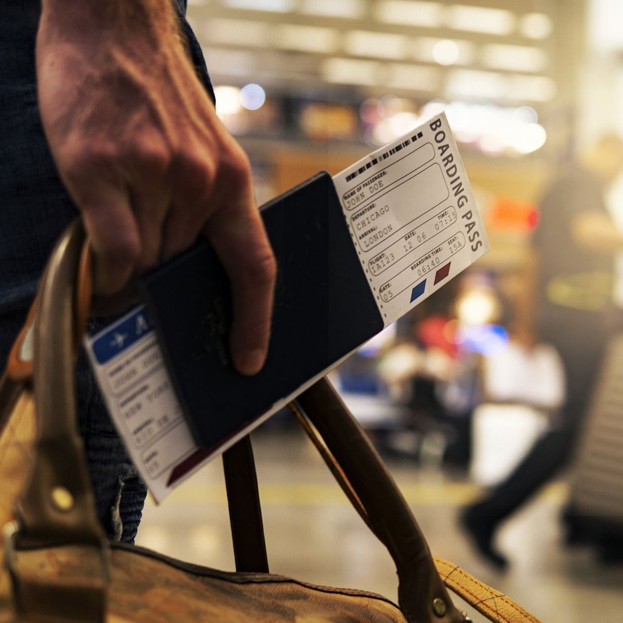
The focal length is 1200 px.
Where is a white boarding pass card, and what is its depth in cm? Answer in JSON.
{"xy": [411, 217], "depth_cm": 67.9}
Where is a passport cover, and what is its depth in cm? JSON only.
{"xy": [298, 320], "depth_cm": 63.7}
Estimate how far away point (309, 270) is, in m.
0.640
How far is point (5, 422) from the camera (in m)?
0.569
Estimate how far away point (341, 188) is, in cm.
65.0
